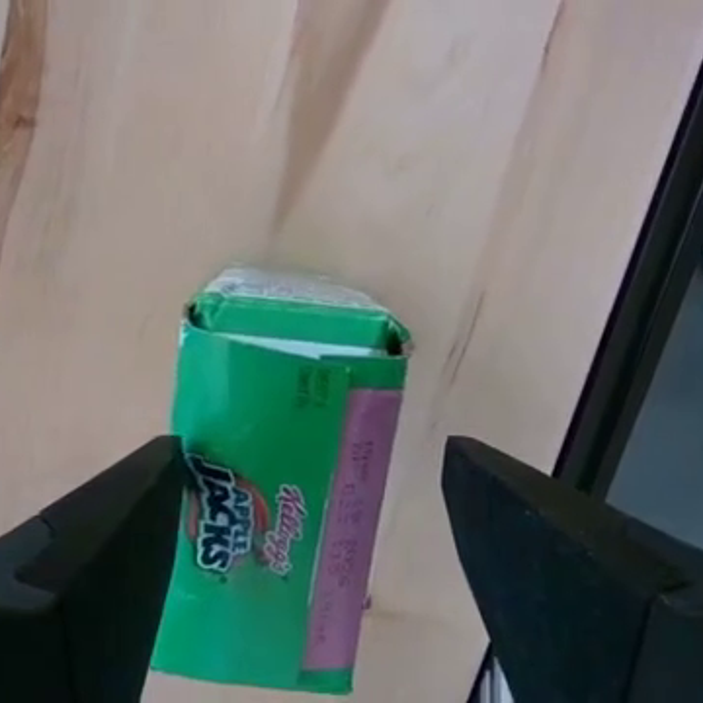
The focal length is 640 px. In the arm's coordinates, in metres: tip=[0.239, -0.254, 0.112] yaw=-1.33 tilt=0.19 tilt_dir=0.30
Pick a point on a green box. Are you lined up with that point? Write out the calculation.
Green box: pixel (280, 510)
Going straight down, the gripper lands at: (322, 467)
Gap right in the image ≈ -0.007 m
Gap up in the image ≈ -0.007 m
Image right, in the arm's axes = (cos(yaw), sin(yaw)) = (cos(-1.33), sin(-1.33)) = (0.238, -0.971)
Image up, in the arm's axes = (-sin(yaw), cos(yaw)) = (0.971, 0.238)
Move = gap right × image right + gap up × image up = -0.007 × (0.238, -0.971) + (-0.007) × (0.971, 0.238) = (-0.008, 0.005) m
Target = tip + move = (0.239, -0.254) + (-0.008, 0.005) = (0.231, -0.249) m
Length of the move = √((-0.008)² + 0.005²) = 0.009 m
Lined up (within 0.02 m)? 0.009 < 0.02, so yes
